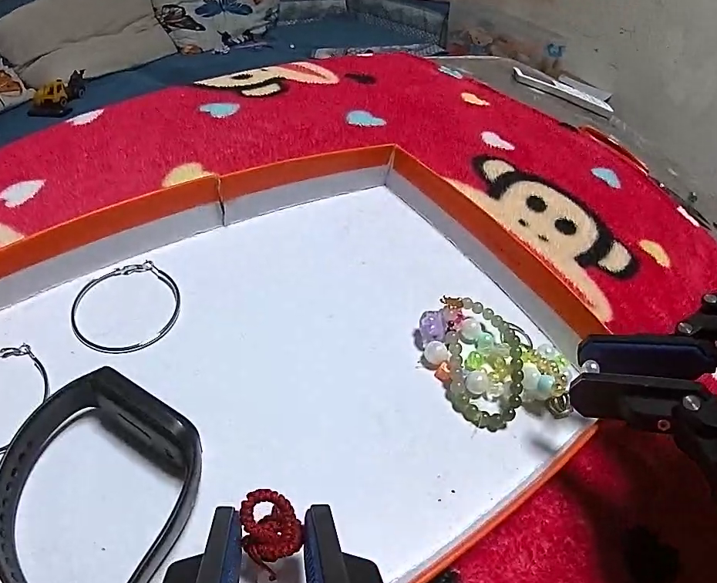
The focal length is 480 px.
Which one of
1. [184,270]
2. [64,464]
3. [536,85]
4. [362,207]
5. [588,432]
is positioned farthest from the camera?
[536,85]

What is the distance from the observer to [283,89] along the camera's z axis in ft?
1.280

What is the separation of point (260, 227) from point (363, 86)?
0.827ft

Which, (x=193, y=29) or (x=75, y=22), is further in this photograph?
(x=193, y=29)

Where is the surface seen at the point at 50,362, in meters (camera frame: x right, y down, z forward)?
(-0.121, 0.024, 0.158)

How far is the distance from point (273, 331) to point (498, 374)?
0.096 m

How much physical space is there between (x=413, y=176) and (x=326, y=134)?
8.8 cm

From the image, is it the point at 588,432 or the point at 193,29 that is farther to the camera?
the point at 193,29

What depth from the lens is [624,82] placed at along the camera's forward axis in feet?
5.192

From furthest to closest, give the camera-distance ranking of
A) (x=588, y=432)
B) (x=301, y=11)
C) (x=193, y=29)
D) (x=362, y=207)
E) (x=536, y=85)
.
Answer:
(x=301, y=11)
(x=193, y=29)
(x=536, y=85)
(x=362, y=207)
(x=588, y=432)

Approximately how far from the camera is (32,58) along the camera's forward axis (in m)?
1.157

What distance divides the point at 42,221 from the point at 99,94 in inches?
47.93

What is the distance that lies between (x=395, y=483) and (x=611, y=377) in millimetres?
89

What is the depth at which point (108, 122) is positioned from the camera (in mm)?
314

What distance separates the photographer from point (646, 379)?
0.146 meters

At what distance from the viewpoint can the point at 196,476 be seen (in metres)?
0.131

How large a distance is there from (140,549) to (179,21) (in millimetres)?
1807

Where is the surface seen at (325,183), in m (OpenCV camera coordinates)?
(-0.017, -0.061, 0.264)

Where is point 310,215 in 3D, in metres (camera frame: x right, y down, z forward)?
(-0.025, -0.041, 0.255)

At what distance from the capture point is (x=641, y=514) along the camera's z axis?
169mm

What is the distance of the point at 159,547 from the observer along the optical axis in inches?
4.59

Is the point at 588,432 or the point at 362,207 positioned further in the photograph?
the point at 362,207

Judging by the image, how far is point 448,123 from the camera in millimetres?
392
